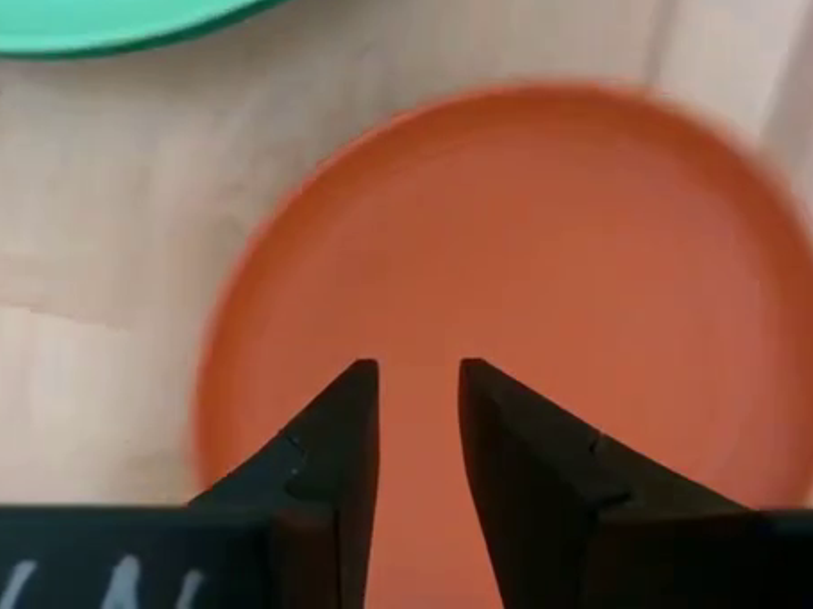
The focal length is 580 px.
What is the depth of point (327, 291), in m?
0.181
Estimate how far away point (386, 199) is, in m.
0.177
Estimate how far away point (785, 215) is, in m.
0.175
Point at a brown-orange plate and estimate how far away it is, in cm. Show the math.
Location: (538, 288)
Edges: (193, 450), (809, 238)
Size in pixels = √((809 − 193)² + (450 − 238)²) = 651 px
True size ≈ 20.1 cm
Depth = focal length × true size ÷ size in pixels = 580 × 20.1 ÷ 651 = 17.9 cm
